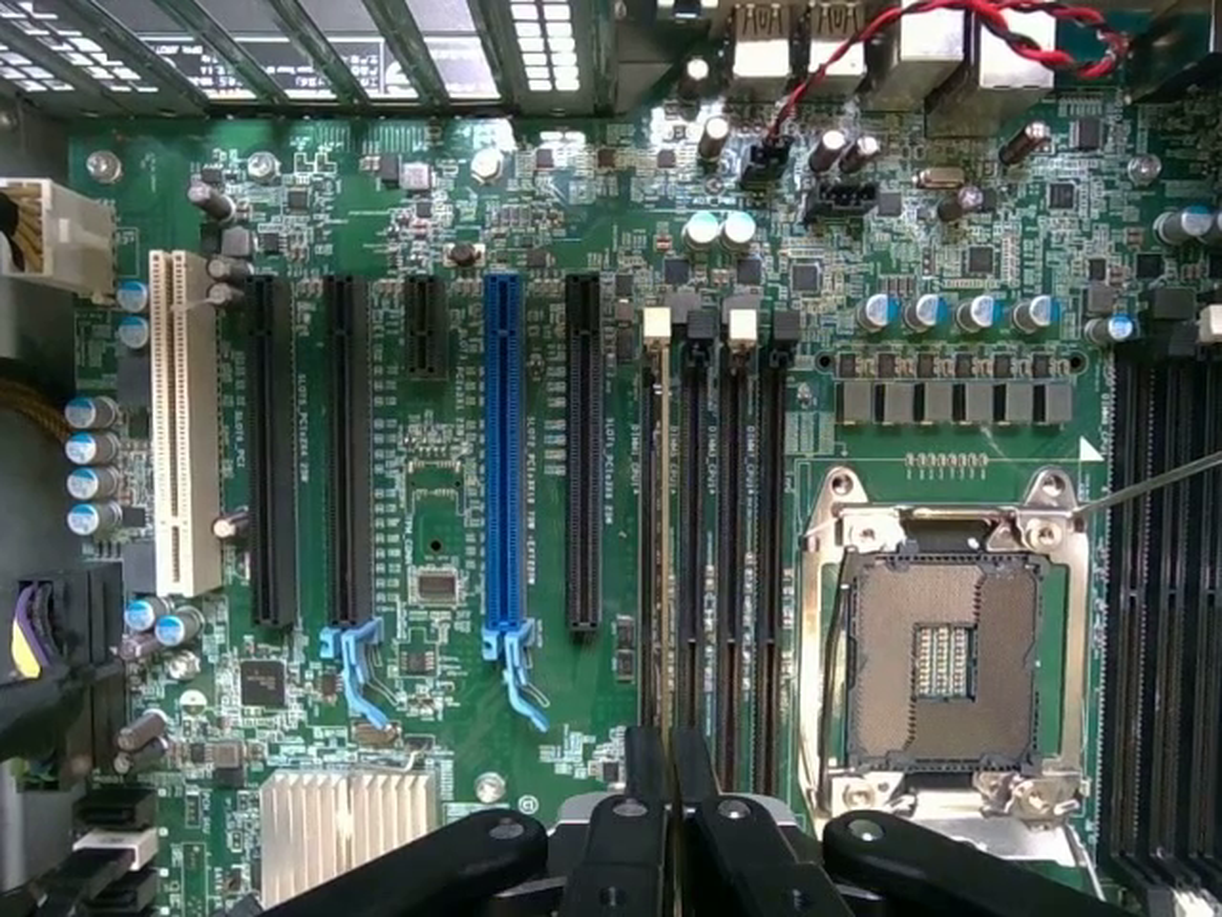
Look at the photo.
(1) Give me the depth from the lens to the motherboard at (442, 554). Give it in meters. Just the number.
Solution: 0.201
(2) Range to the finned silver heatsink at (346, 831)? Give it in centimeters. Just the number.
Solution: 19.8
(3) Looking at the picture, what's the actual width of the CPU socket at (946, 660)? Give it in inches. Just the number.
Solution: 3.1
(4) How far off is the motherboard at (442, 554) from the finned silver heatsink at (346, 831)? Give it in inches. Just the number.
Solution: 3.1
